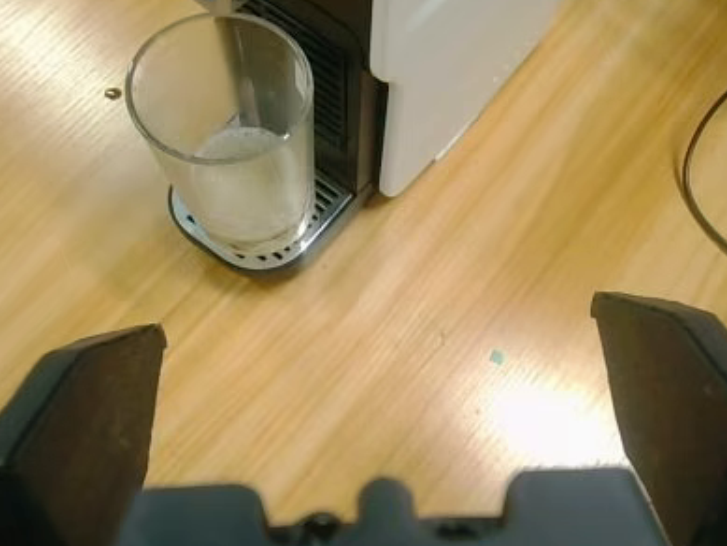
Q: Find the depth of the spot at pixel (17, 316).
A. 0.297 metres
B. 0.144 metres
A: A. 0.297 metres
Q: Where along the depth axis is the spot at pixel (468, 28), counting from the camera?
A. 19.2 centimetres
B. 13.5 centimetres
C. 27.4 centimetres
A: C. 27.4 centimetres
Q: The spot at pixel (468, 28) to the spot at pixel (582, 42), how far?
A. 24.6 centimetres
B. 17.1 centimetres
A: B. 17.1 centimetres
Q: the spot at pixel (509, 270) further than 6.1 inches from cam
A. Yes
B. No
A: A. Yes
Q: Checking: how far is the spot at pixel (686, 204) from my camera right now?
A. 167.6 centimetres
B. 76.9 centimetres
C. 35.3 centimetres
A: C. 35.3 centimetres
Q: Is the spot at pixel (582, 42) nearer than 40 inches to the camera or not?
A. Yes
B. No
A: A. Yes
